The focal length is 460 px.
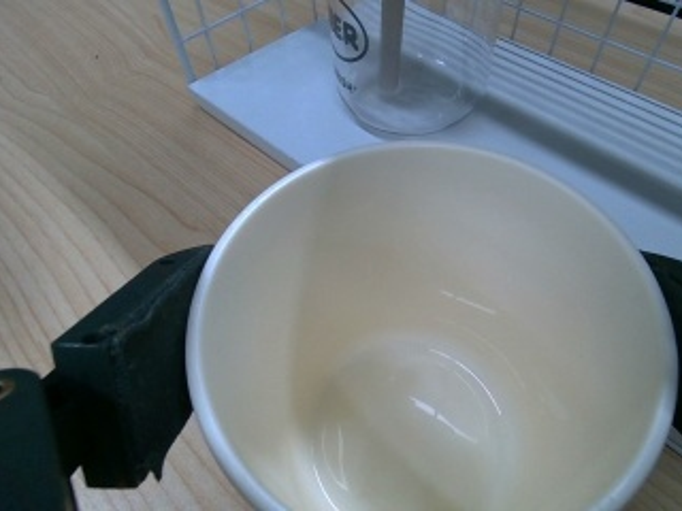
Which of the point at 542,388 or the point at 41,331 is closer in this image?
the point at 542,388

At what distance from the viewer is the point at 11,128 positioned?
26.8cm

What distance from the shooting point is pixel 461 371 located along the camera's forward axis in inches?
4.88

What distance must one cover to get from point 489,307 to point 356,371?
0.132 feet

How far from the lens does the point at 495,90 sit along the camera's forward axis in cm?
23.0

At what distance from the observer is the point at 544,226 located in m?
0.095

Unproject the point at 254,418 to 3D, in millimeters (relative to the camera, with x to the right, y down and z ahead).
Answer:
(-16, 31, 90)

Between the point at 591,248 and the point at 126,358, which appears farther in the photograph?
the point at 591,248

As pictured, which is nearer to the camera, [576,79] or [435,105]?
[435,105]

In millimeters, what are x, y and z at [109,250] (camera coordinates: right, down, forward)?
(-100, -2, 211)

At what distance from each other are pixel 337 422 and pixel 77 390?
2.69 inches

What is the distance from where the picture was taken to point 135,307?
0.072 metres

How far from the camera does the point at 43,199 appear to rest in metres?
0.232

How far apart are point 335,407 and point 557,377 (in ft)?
0.183

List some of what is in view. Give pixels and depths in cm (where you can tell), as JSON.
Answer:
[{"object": "cream cup", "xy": [429, 331], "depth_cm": 13.0}, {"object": "glass", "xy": [414, 62]}, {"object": "white base plate", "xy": [610, 139], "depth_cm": 20.4}]

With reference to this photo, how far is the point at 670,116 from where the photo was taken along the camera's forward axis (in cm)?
21.1

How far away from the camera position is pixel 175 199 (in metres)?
0.226

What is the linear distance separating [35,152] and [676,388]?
0.292 m
